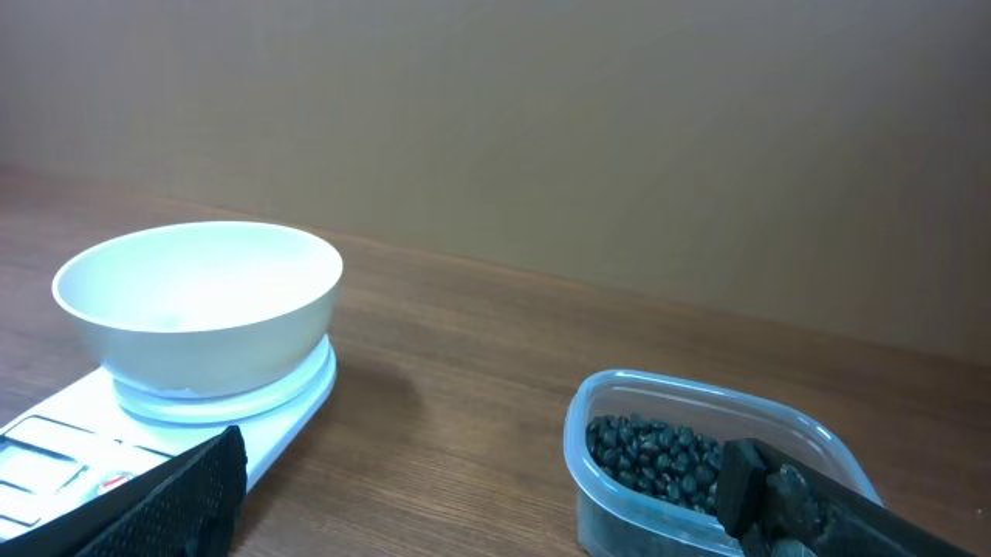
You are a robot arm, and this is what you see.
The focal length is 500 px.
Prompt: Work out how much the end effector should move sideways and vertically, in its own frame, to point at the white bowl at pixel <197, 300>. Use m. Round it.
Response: The in-plane displacement from the gripper axis to the white bowl at pixel <197, 300> amounts to 0.23 metres left and 0.11 metres down.

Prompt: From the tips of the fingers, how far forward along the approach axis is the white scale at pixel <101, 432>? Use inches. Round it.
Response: 6 inches forward.

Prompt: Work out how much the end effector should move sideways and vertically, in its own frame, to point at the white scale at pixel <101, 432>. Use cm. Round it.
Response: The gripper should go 23 centimetres left and 14 centimetres down.

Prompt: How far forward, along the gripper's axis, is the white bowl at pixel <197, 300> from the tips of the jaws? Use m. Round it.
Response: Around 0.27 metres forward.

